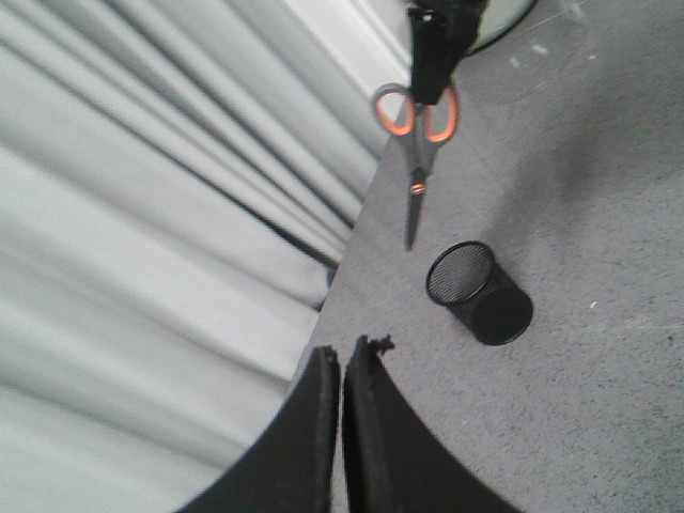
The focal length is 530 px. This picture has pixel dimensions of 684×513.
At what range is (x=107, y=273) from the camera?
2.214ft

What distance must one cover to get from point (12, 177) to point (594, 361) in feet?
2.161

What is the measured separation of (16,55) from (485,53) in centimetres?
83.9

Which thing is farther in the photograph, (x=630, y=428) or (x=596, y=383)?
(x=596, y=383)

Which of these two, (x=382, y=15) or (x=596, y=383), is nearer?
(x=596, y=383)

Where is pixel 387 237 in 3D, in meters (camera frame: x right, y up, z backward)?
(0.077, -0.005, -0.910)

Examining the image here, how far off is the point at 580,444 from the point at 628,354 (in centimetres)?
9.9

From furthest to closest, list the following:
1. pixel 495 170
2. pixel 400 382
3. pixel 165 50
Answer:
pixel 495 170
pixel 165 50
pixel 400 382

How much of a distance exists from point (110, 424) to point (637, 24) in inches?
36.93

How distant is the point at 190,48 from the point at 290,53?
21.8 centimetres

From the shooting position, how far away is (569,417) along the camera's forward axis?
0.516 metres

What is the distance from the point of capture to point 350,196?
0.996 metres

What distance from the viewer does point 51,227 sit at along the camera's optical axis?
2.066ft

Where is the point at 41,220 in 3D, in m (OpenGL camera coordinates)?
(-0.353, 0.017, -0.623)

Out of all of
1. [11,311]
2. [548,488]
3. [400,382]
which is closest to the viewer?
[548,488]

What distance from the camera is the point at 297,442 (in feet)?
0.248

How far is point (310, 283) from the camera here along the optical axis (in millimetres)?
950

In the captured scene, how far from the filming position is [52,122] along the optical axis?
0.652m

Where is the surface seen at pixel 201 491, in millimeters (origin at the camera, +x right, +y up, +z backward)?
(-185, -336, -698)

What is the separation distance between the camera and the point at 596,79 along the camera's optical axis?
2.628 ft

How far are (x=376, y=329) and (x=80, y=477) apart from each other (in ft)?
1.349

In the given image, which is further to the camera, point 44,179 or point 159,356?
point 159,356

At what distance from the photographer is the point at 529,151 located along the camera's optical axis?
2.643ft
